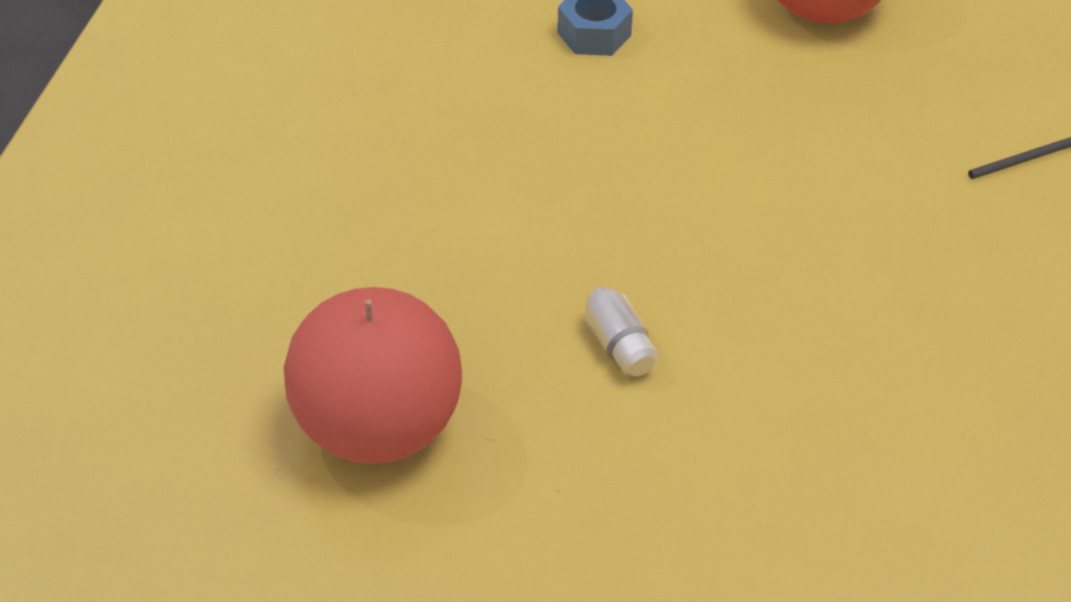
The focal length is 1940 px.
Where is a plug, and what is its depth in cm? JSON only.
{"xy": [620, 331], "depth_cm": 80.4}
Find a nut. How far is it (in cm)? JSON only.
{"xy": [595, 25], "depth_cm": 94.2}
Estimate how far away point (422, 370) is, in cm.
74.0
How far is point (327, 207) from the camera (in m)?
0.88
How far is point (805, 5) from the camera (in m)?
0.94
